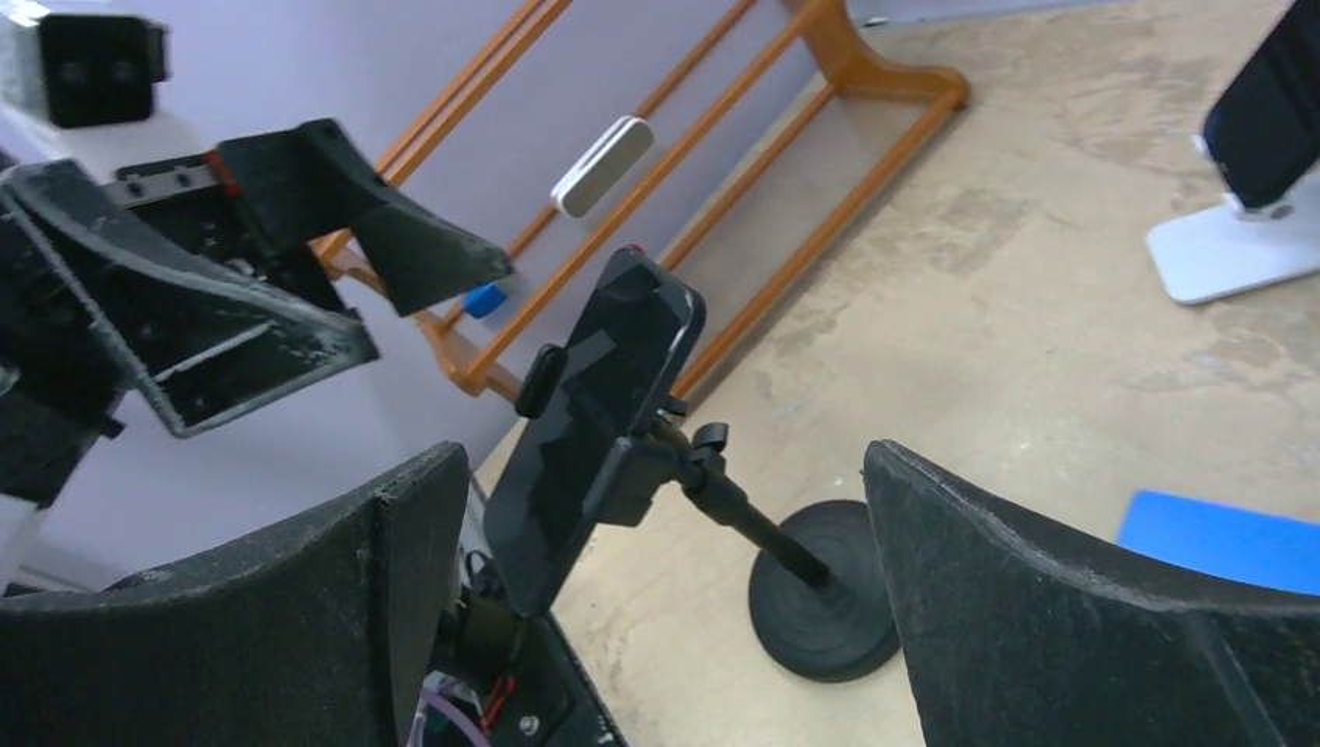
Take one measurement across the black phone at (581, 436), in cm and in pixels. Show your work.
Physical size ~ 14.5 cm
Edge pixels: (504, 586), (667, 272)
Size in pixels = sqrt((667 - 504)**2 + (586 - 272)**2) = 354 px
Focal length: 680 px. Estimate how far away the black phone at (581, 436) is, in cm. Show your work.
Distance = focal length * physical size / size in pixels = 680 * 14.5 / 354 = 27.9 cm
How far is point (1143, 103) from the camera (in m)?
0.485
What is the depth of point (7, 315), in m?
0.293
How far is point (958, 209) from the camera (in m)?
0.538
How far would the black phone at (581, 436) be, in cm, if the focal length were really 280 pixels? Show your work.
Distance = focal length * physical size / size in pixels = 280 * 14.5 / 354 = 11.5 cm
